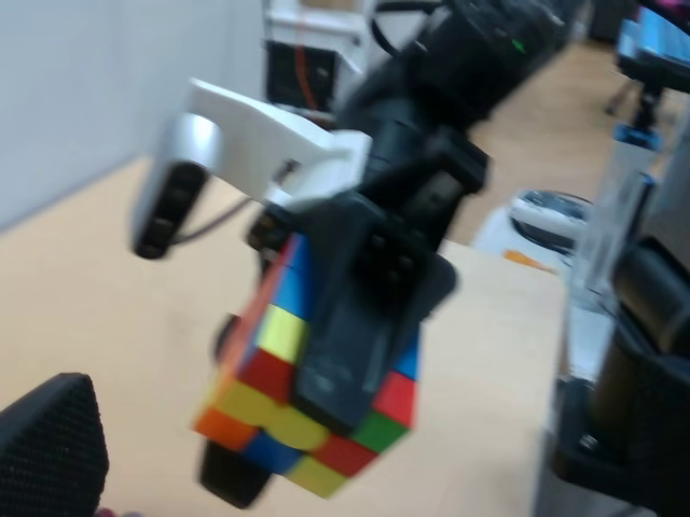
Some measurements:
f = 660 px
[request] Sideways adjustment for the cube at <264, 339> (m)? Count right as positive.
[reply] -0.026
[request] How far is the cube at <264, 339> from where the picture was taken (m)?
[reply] 0.181
